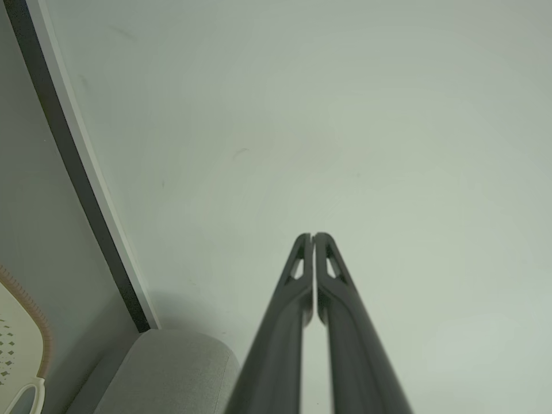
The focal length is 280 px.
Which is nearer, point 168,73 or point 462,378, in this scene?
point 168,73

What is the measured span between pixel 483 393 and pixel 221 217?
110.8cm

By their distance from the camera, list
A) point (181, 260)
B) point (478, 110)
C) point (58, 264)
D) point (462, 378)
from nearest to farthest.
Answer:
point (478, 110), point (58, 264), point (181, 260), point (462, 378)

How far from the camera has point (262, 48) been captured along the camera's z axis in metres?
0.497

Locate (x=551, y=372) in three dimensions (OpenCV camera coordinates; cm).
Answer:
(93.1, 56.3, 78.8)

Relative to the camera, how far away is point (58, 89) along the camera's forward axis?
0.559 metres

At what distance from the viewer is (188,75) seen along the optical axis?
0.531m

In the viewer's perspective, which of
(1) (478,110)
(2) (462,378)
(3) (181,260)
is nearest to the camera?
(1) (478,110)

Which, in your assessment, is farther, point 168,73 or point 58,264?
point 58,264

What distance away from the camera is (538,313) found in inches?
27.04

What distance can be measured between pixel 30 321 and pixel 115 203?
325 millimetres

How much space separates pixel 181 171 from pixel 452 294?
2.464 feet

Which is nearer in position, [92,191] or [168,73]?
[168,73]

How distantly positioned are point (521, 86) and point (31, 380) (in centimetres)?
91.5

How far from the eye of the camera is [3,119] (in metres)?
0.510

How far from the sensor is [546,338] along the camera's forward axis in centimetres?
72.4

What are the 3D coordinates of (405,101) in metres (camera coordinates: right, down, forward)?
(0.242, -0.199, 0.508)

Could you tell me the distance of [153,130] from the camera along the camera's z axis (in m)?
0.588

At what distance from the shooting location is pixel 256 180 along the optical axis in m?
0.613

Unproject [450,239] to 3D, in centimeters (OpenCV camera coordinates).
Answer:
(42.0, 7.8, 62.6)

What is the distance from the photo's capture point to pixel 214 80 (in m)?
0.531

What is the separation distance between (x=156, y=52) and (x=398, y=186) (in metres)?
0.530

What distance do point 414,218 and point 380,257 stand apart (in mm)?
130
